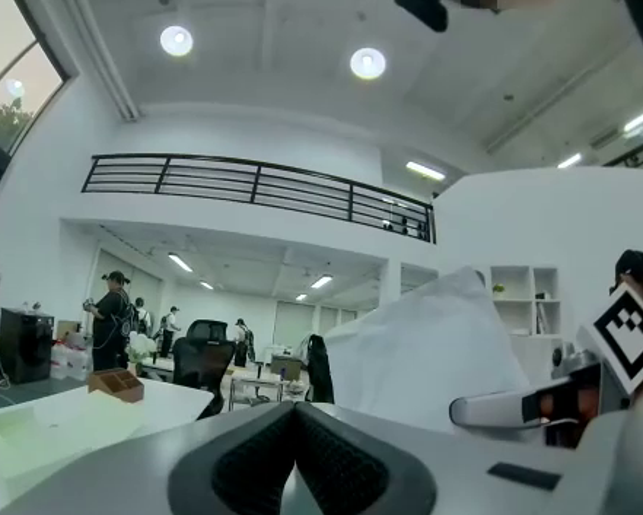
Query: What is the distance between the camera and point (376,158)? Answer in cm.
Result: 432.7
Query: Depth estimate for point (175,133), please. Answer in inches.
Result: 133.5
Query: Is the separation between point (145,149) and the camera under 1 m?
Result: no
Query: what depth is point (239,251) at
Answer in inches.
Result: 157.5
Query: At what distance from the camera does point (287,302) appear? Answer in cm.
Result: 643.3
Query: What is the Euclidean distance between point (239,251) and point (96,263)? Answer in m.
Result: 3.093
